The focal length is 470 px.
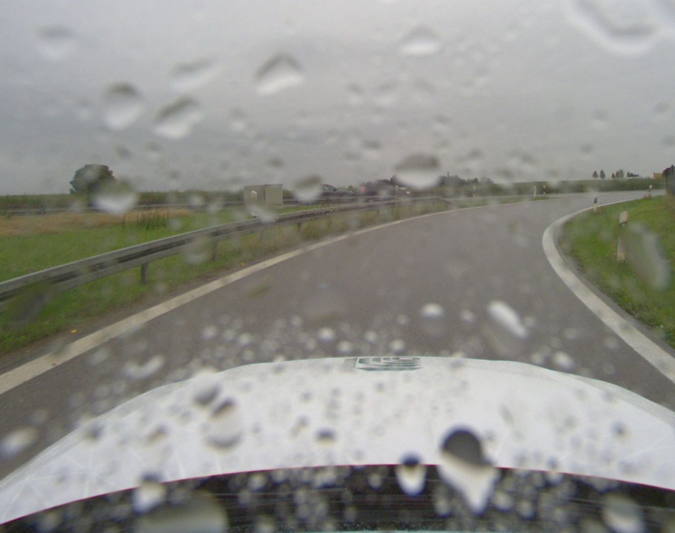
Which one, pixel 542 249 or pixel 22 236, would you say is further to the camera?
pixel 22 236

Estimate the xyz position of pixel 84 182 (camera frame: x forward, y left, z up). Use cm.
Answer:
(7528, 3898, 1314)

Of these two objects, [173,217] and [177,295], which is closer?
[177,295]

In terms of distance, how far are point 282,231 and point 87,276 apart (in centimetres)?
665

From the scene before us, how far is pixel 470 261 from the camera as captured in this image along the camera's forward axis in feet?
29.6

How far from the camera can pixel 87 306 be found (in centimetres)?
612

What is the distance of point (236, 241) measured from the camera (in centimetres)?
1023

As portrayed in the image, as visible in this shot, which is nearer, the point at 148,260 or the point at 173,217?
the point at 148,260

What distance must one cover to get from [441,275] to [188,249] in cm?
424

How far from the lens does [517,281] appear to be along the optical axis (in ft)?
23.3

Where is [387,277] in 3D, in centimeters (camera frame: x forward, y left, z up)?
(757, -80, -15)

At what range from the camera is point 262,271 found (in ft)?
26.1

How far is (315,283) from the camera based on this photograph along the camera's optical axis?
7.08 metres

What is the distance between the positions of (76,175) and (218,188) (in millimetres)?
45384

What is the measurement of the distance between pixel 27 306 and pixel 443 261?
6.27m

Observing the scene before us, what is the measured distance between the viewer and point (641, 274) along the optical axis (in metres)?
7.33

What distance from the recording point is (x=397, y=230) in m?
14.0

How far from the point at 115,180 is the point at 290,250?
7792 centimetres

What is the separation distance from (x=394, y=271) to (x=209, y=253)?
380 centimetres

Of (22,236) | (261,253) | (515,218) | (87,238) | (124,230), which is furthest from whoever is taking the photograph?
(515,218)

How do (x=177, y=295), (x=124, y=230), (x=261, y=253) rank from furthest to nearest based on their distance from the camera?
(x=124, y=230) → (x=261, y=253) → (x=177, y=295)

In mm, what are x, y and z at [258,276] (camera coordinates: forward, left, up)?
(7615, 1199, -112)

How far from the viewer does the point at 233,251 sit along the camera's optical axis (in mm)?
9833
